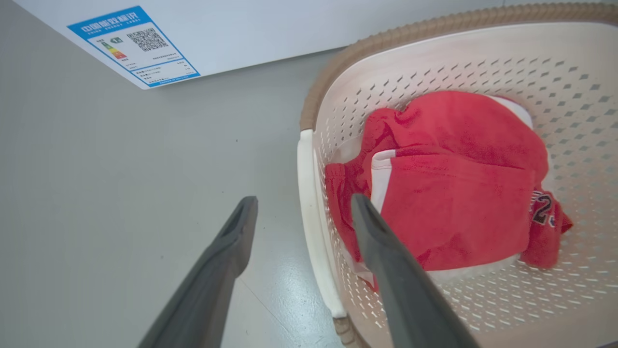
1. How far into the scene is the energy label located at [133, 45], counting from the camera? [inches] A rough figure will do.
9 in.
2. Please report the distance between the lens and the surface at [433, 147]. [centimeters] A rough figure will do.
21 cm.
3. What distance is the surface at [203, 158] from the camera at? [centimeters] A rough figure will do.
31 cm.
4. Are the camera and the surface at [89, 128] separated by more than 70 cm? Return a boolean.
False
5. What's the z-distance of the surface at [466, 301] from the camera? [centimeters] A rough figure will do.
21 cm.
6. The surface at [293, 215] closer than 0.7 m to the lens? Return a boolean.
True
